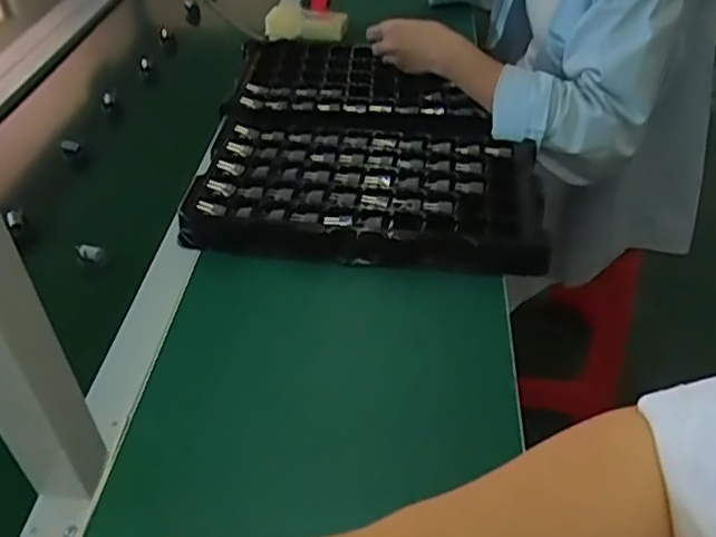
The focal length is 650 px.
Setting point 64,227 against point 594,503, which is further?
point 64,227

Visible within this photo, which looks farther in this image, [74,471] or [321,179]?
[321,179]

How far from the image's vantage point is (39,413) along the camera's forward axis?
0.384 m

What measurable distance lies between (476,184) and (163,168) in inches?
14.79

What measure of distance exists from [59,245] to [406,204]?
362 millimetres

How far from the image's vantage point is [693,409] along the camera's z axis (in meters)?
0.357

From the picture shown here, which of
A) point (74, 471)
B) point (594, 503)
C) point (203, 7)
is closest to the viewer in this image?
point (594, 503)

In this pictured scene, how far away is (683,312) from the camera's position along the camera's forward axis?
139.8cm

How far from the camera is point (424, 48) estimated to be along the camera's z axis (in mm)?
841

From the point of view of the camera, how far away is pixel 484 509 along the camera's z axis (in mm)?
334

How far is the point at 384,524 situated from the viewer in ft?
0.936

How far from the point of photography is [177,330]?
580mm

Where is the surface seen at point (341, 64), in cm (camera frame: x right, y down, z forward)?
(-2.3, -28.6, 91.3)

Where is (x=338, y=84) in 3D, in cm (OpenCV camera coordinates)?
(-2.6, -24.6, 87.0)

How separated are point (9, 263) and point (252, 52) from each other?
66.4 cm

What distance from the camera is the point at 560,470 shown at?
0.370 metres

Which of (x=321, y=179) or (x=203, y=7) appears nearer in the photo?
(x=321, y=179)

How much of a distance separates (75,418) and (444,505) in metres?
0.251

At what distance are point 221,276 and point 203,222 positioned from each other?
0.219ft

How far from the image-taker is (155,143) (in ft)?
2.844

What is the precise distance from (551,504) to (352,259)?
0.327 metres

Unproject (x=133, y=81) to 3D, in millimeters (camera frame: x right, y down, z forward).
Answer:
(-373, -310, 1082)

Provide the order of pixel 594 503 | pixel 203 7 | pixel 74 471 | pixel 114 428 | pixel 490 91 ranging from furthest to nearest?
pixel 203 7 → pixel 490 91 → pixel 114 428 → pixel 74 471 → pixel 594 503
